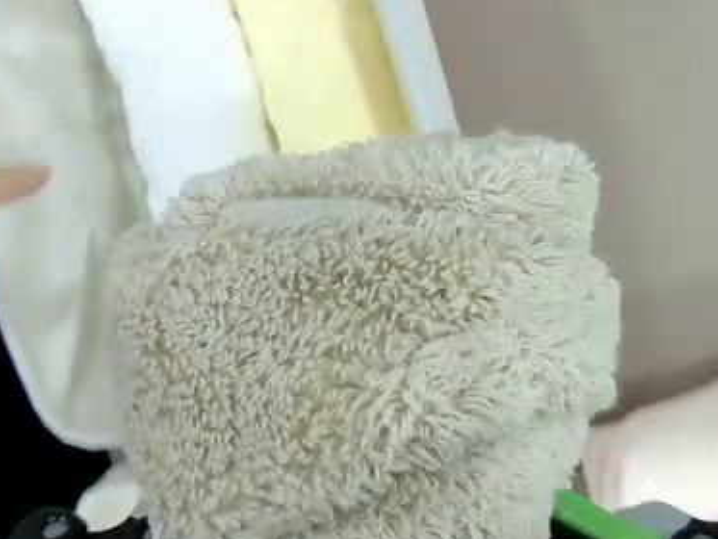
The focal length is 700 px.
In the real scene, the point at 51,72 and the point at 616,79 are separated by 32.0 cm, point to point.
From the look of it, the point at 616,79 is 35.5 cm from the camera.
The vector from the point at 141,108 to the point at 622,403 has a length of 31.2 cm.
The estimated depth of the point at 468,335 from the camera is 9.8 cm.
Going straight from the point at 618,462 to the point at 468,335 covers 29.0 cm.
The depth of the point at 43,31 is 36.6 cm.
Given the point at 141,108 and the point at 622,403, the farther one from the lens is the point at 622,403.
From the lens, the point at 51,72 is about 36.7 cm away.
